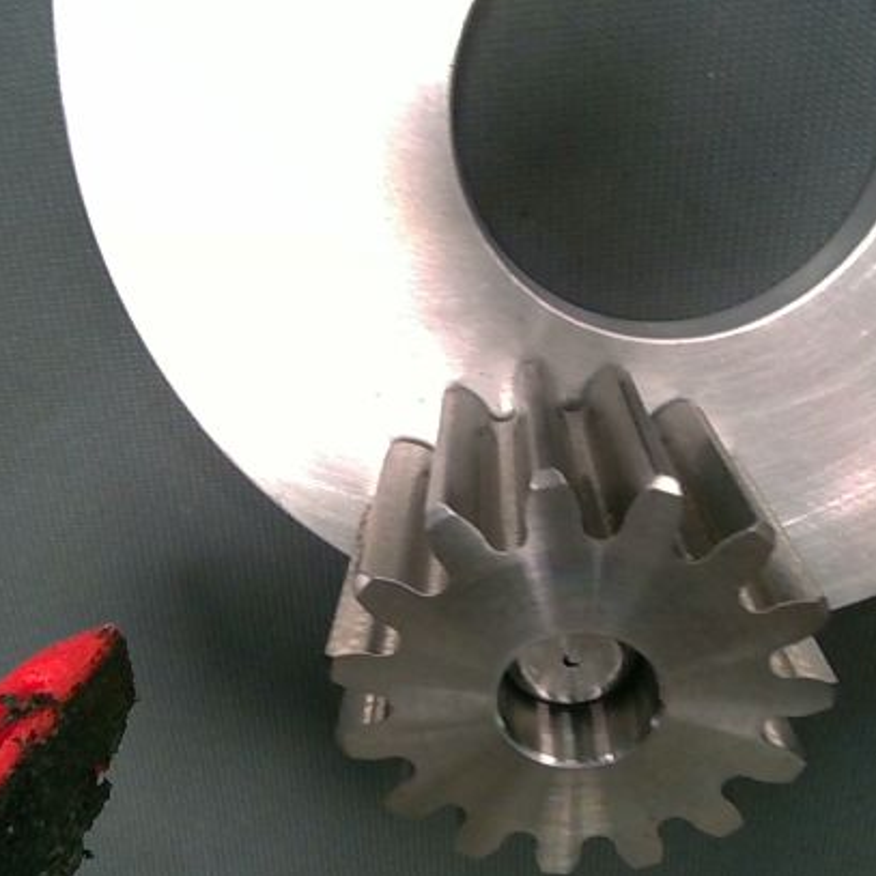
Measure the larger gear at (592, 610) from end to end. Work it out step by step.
Physical span ≈ 4.8 cm
Opposite edges: (364, 759), (756, 504)
Span in the image = √((756 − 364)² + (759 − 504)²) = 468 px
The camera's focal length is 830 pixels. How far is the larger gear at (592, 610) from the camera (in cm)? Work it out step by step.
Depth = focal length × physical span / span in the image = 830 × 4.8 / 468 = 8.5 cm
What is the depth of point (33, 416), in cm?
11.3
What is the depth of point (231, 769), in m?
0.137
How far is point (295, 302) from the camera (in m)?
0.097
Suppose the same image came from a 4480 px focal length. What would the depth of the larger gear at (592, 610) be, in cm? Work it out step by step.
Depth = focal length × physical span / span in the image = 4480 × 4.8 / 468 = 45.9 cm
